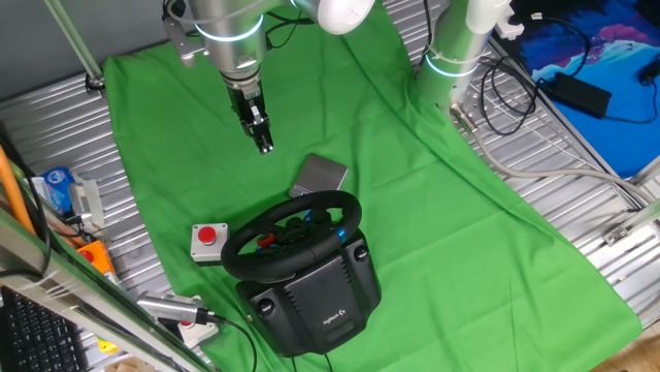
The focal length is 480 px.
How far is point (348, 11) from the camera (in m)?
0.621
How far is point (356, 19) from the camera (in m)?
0.647
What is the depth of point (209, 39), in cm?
68.8
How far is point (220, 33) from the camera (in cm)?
66.6
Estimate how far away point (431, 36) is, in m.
1.045
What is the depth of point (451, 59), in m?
1.033
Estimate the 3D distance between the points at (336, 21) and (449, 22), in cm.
43.4
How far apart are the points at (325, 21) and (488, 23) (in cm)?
46.2
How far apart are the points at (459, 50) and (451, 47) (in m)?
0.019
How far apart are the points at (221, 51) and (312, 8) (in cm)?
15.8
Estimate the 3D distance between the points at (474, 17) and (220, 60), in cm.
50.2
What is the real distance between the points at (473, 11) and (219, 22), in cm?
50.2
